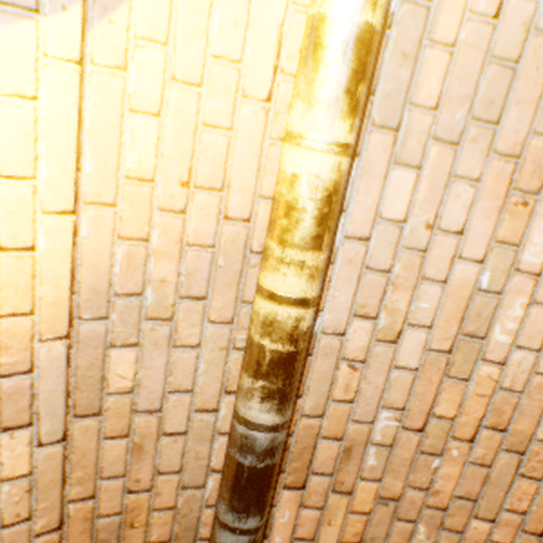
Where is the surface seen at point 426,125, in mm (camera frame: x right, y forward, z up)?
(439, 1720, 389)

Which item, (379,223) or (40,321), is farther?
(379,223)

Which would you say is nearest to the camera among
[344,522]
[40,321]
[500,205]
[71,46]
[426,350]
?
[71,46]

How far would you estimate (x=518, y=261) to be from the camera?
182 centimetres

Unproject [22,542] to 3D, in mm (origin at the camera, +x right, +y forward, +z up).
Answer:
(-714, 1570, -781)

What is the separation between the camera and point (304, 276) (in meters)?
1.30

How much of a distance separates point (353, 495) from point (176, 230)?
1.18 meters

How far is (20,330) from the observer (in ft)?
4.58

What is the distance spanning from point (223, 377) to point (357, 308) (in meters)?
0.48

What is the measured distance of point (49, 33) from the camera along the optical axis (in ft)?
4.17

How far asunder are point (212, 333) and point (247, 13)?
2.78 feet

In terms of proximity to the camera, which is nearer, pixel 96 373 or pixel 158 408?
pixel 96 373

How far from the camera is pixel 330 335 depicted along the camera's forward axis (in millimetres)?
1868

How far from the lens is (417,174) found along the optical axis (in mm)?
1754

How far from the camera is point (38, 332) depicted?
1.43m

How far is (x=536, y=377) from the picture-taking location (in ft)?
6.21

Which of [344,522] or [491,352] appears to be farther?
[344,522]

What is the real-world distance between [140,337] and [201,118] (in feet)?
2.04

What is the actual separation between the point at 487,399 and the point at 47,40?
1.63 metres

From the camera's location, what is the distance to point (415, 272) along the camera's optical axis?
1834 millimetres

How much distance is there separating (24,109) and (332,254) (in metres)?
0.90

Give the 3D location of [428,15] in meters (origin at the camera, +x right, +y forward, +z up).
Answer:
(0.41, 1.65, 0.64)

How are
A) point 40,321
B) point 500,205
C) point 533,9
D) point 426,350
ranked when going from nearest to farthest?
point 40,321
point 533,9
point 500,205
point 426,350
